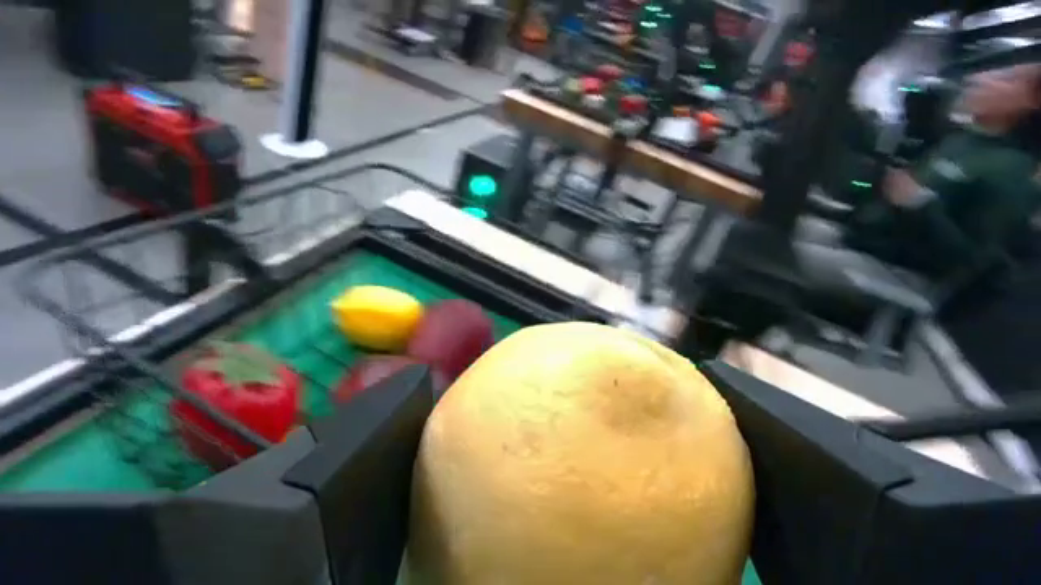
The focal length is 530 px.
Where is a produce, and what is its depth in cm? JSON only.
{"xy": [583, 488], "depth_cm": 7.1}
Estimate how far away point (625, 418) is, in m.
0.077
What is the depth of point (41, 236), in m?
1.642
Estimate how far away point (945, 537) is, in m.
0.051
